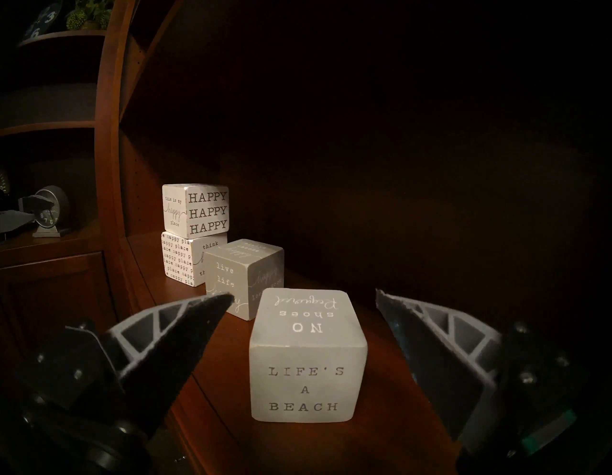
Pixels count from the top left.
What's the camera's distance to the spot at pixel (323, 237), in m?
Approx. 0.435 m.
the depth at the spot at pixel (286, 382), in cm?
Approx. 14.3 cm.
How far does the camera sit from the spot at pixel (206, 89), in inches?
Approx. 11.7 in.
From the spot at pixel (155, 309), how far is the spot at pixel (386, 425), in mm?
Approx. 183 mm.
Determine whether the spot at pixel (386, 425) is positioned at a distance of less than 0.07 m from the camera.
No.
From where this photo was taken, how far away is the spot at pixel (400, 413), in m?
Approx. 0.163 m.
